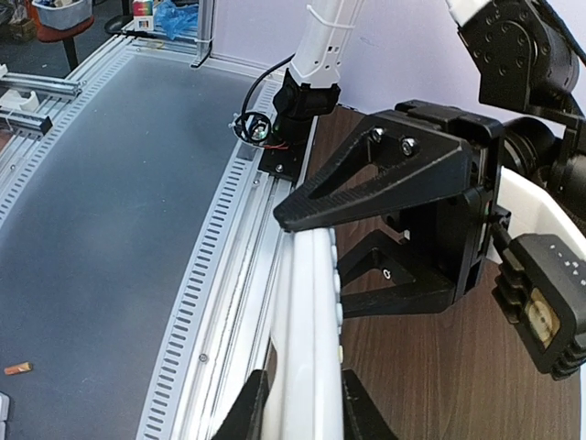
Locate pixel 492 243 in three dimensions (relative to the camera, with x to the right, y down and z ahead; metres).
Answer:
(0.100, 0.013, 0.138)

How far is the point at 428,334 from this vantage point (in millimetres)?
424

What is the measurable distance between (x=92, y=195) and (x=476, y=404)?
68.9 centimetres

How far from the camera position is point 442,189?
112 millimetres

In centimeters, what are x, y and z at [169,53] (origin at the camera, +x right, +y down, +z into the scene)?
(-30.5, -39.3, 63.0)

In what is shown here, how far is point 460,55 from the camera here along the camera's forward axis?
20.63 inches

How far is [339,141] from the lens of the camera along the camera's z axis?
0.59 meters

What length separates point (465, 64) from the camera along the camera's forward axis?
0.54m

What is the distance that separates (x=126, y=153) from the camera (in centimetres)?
46.4

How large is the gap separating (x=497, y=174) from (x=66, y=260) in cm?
48.3

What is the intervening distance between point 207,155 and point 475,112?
596mm

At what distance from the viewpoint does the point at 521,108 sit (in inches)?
5.48

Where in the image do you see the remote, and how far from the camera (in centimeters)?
(307,303), 8.9 centimeters

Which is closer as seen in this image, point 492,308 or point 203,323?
point 203,323

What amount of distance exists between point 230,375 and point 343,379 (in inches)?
12.43

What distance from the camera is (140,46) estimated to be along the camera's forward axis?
0.63 metres

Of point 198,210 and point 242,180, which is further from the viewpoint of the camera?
point 242,180

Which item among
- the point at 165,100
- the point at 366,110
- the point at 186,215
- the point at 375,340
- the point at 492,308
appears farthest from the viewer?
the point at 366,110
